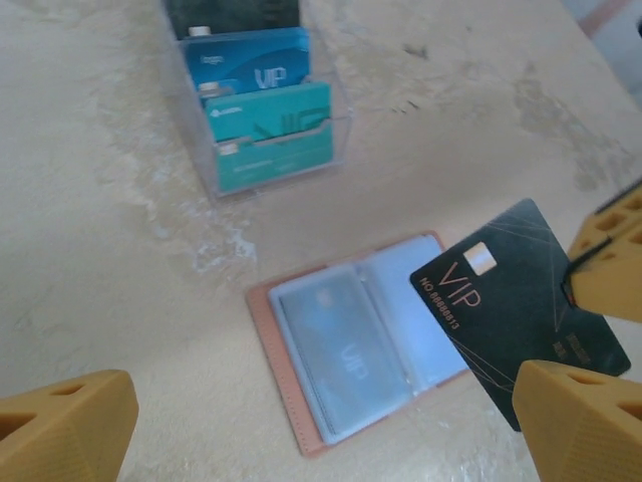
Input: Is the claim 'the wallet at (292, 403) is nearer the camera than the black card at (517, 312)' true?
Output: no
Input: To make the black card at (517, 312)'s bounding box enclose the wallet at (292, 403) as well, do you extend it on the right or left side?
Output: left
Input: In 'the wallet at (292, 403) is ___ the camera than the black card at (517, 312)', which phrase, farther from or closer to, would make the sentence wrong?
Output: closer to
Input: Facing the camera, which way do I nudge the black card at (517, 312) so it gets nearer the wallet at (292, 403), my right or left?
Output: right
